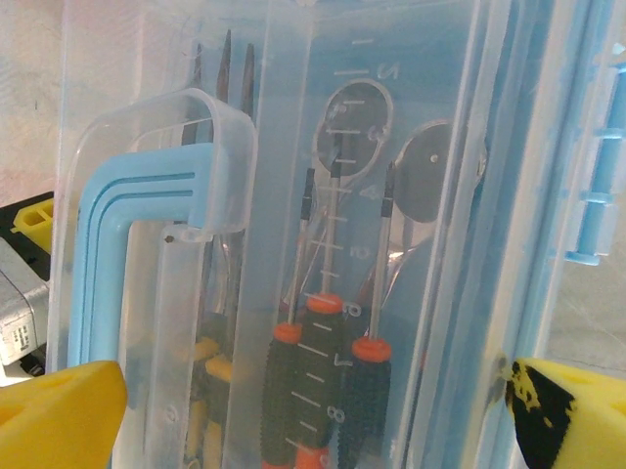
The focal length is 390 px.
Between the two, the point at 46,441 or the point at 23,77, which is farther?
the point at 23,77

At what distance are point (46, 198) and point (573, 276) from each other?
0.299m

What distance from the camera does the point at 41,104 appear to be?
15.81 inches

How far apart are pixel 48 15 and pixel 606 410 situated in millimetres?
517

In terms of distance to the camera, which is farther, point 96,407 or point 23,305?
point 23,305

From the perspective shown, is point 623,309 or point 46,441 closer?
point 46,441

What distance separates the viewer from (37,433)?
0.216 ft

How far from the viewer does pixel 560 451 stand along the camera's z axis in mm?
74

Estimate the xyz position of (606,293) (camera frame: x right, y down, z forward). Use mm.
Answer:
(117, 23, 149)

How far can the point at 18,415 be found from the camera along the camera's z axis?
66 mm

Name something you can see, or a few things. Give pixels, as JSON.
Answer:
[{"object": "blue handle", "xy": [102, 254]}, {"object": "clear lid", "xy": [391, 195]}]

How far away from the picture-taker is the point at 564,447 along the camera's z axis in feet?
0.240

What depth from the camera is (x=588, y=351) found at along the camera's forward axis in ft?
0.501

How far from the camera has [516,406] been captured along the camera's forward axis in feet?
0.292

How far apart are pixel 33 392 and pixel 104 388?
14 millimetres

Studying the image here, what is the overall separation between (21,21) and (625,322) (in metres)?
0.583

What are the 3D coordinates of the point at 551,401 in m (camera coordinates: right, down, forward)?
(0.049, 0.033, 0.077)

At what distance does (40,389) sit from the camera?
0.247ft
